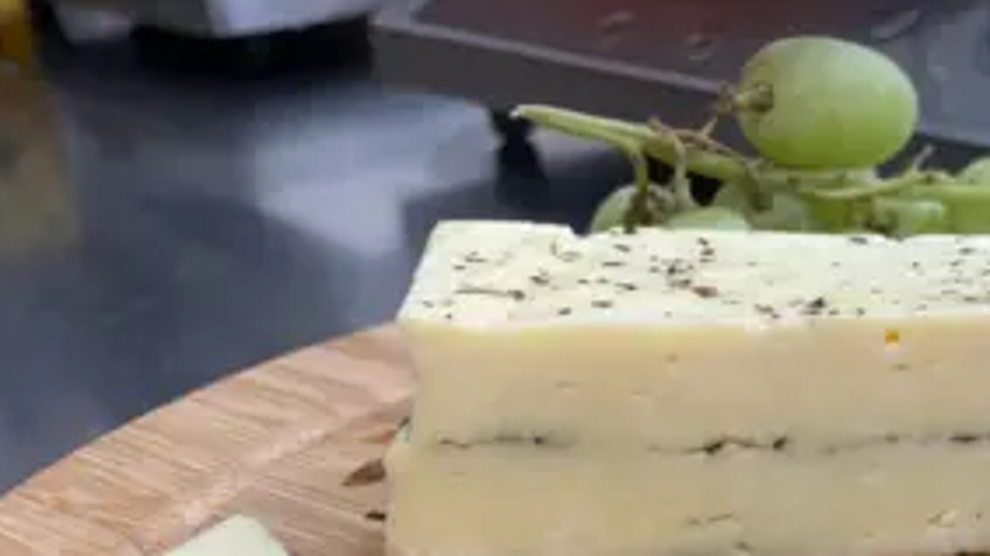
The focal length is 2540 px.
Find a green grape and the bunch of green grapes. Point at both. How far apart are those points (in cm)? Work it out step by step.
Green grape: at (827, 103), depth ≈ 35.7 cm
Bunch of green grapes: at (858, 190), depth ≈ 36.0 cm
Difference across the image ≈ 1.3 cm
Depth difference = 36.0 - 35.7 = 0.3 cm
Straight-line distance = √(difference across the image² + depth difference²) = √(1.3² + 0.3²) = 1.3 cm
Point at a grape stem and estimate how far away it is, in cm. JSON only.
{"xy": [813, 183], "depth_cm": 36.6}
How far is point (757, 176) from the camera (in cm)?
36.8
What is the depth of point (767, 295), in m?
0.33
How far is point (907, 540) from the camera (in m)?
0.34
